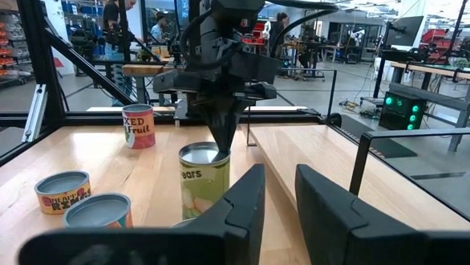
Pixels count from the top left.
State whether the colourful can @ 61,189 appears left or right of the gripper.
Left.
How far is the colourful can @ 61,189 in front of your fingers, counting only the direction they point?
9.0 inches.
